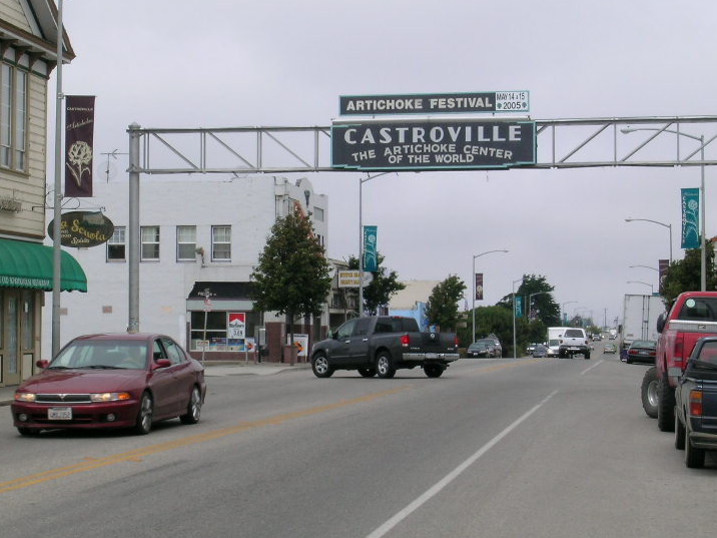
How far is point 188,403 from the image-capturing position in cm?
1896

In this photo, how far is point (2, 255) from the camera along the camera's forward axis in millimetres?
27392

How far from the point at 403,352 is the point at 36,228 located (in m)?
12.1

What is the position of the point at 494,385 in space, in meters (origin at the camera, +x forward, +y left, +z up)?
(32.68, -3.80, -3.26)

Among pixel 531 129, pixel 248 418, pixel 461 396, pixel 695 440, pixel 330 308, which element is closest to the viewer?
pixel 695 440

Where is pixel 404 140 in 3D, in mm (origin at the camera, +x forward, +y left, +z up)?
(32413, -1268, 3579)

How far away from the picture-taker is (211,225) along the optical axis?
59.9 metres

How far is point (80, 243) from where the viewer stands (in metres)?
30.1

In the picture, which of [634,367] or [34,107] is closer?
[34,107]

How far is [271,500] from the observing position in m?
11.1

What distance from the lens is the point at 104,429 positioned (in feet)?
57.9

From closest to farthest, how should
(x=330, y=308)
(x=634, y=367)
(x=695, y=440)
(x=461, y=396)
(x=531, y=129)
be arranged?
(x=695, y=440)
(x=461, y=396)
(x=531, y=129)
(x=634, y=367)
(x=330, y=308)

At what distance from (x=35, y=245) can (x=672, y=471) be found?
20.8 meters

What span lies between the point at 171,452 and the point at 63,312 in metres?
43.0

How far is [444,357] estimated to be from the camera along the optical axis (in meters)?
36.7

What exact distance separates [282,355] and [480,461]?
4380 centimetres

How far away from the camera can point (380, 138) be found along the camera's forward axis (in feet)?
106

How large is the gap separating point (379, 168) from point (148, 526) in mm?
23141

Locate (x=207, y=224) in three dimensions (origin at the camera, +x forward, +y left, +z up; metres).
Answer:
(59.93, 7.83, 2.29)

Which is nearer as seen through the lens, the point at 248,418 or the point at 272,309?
the point at 248,418

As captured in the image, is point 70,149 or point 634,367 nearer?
point 70,149

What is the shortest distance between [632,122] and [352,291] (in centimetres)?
4177

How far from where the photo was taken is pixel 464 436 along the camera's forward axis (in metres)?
17.7
